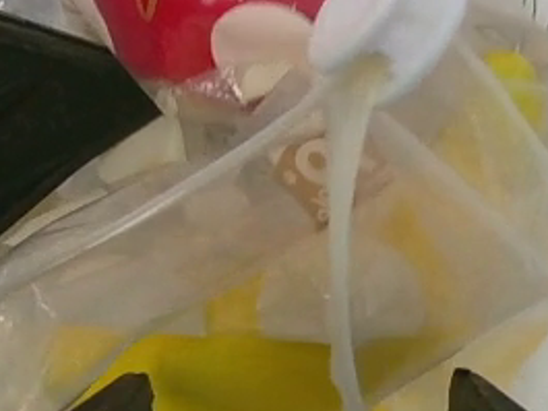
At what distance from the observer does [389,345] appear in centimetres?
17.0

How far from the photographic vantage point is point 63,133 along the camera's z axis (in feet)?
0.646

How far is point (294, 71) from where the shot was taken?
0.157 m

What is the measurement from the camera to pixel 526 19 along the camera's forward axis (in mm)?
206

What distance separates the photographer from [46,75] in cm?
19.1

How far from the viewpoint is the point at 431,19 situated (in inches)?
5.17

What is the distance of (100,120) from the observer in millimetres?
202
